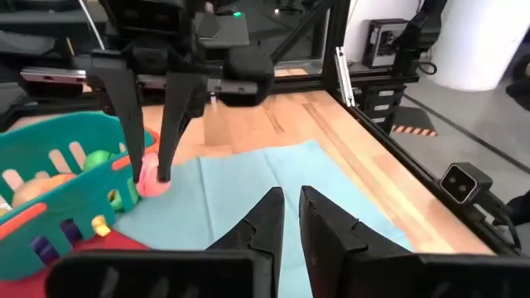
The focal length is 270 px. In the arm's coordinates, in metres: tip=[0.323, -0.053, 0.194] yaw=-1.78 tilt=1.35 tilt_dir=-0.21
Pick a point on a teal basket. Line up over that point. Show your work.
Teal basket: at (69, 206)
Going straight down, the gripper lands: below the picture
Gap right in the picture ≈ -0.209 m
Gap up in the picture ≈ 0.115 m
Picture right, in the arm's axes = (cos(yaw), sin(yaw)) = (cos(-1.78), sin(-1.78)) = (-0.208, -0.978)
Picture up, in the arm's axes = (-sin(yaw), cos(yaw)) = (0.978, -0.208)
Move = gap right · picture right + gap up · picture up = -0.209 · (-0.208, -0.978) + 0.115 · (0.978, -0.208) = (0.156, 0.180) m
New position = tip + move = (0.323, -0.053) + (0.156, 0.180) = (0.479, 0.127) m
Distance to move = √(0.156² + 0.180²) = 0.238 m
Lined up already (within 0.02 m)? 0.238 ≥ 0.02, so no
